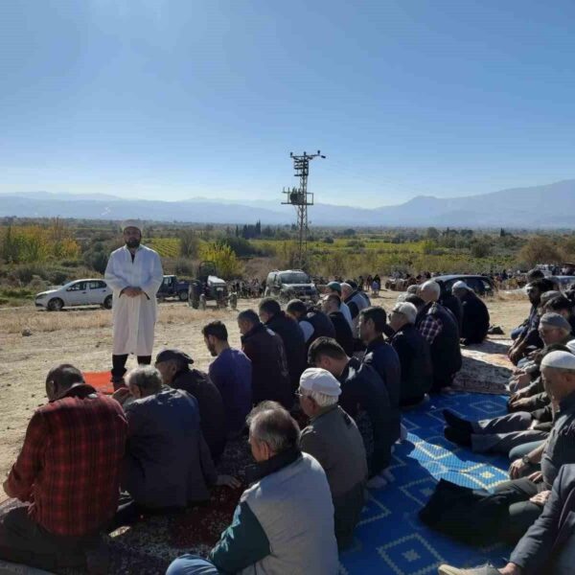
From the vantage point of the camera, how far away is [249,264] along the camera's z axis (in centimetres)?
5731

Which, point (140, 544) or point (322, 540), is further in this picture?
point (140, 544)

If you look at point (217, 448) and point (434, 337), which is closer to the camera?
point (217, 448)

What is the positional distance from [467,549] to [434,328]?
9.92 feet

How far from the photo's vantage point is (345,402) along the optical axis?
11.8ft

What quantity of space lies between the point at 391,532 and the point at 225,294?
20.6 metres

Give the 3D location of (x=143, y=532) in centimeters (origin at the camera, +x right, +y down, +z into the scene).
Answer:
(-84, 143, 307)

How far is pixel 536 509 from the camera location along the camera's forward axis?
2.85 meters

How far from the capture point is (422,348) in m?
5.11

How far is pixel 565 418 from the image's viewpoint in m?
2.81

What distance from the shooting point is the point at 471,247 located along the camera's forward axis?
6862cm

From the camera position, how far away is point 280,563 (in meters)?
2.08

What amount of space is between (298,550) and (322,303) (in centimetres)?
480

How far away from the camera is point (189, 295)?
23844 mm

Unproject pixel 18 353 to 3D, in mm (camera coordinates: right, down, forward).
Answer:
(-4935, 1205, 9656)

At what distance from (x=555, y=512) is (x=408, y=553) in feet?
3.25

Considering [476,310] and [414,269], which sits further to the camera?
[414,269]

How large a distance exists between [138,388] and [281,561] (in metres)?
1.29

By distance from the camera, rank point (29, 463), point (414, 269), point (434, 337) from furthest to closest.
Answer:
1. point (414, 269)
2. point (434, 337)
3. point (29, 463)

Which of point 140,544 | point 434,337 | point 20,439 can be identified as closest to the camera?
point 140,544

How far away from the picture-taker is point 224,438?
3.76 m

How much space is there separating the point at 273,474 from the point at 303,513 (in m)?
0.18

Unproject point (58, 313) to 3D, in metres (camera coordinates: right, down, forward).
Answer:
(-8.29, 0.96, 19.08)
